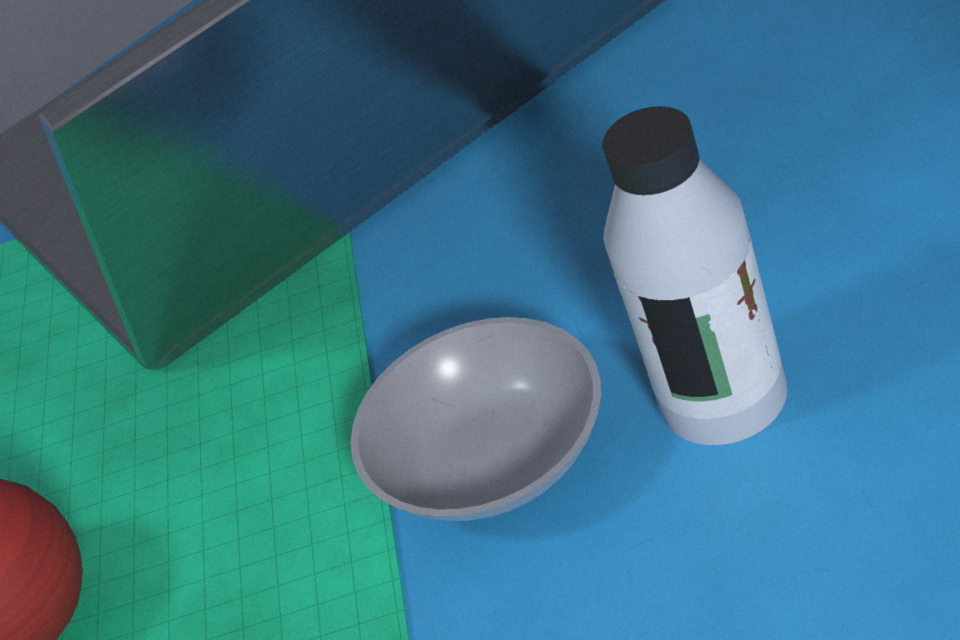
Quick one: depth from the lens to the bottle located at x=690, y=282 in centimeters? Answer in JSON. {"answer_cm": 55.4}
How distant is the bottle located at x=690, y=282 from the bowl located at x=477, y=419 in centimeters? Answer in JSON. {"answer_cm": 13.2}
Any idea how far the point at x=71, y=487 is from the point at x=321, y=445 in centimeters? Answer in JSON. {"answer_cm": 11.4}
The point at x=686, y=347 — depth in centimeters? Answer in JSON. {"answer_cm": 57.6}
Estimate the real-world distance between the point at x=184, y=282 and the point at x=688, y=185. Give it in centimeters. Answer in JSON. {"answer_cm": 24.0}
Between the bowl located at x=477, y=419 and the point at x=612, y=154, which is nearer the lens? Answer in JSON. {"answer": "point at x=612, y=154"}
